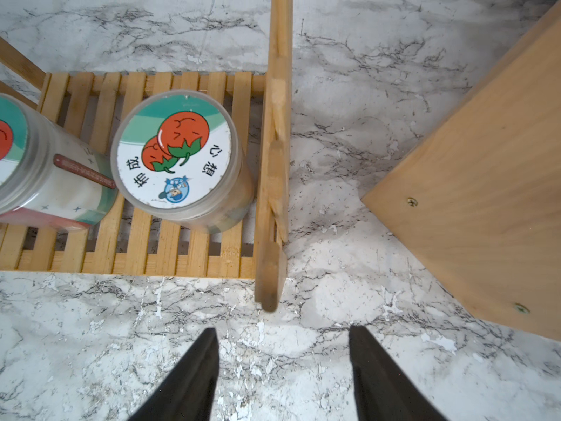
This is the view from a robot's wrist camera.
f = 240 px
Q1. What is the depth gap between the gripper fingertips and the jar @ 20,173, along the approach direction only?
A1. 84 mm.

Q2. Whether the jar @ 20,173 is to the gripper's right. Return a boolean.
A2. False

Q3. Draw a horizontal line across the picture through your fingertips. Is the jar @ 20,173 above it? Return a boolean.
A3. True.

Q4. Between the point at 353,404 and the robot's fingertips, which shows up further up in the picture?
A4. The robot's fingertips.

